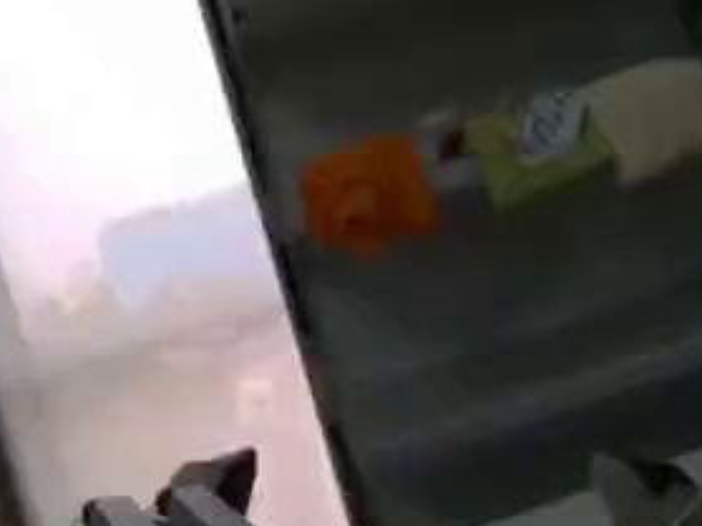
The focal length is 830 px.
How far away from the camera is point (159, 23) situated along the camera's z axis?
68.81 inches

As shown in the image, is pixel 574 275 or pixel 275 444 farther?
pixel 275 444

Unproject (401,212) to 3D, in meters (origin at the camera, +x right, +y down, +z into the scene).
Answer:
(0.072, -0.071, 1.176)

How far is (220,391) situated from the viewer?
1788mm

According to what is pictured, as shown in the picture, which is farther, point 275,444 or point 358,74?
point 275,444

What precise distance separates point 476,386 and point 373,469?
272 mm

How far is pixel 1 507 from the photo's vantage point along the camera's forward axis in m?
1.750

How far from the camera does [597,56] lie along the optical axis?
1.641m

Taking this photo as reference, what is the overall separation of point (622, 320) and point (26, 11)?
1.340 m

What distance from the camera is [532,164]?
120.2 cm

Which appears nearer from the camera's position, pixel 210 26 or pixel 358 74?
pixel 210 26

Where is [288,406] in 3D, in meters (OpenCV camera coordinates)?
(-0.134, 0.309, 1.798)

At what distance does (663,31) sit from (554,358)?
0.741 m

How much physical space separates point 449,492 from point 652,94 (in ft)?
2.671

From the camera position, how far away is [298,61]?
157.7 cm

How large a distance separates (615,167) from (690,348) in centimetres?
29.3

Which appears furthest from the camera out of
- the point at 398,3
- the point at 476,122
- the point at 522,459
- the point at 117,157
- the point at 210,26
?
the point at 117,157

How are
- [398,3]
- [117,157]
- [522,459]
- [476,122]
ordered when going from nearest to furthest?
[476,122]
[398,3]
[522,459]
[117,157]

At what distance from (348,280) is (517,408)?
0.491 m

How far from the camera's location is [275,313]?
179.0cm

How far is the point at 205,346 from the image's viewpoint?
1.783 m

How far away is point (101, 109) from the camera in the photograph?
1.749 metres

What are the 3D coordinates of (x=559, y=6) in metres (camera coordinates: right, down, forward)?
(0.414, -0.507, 1.627)
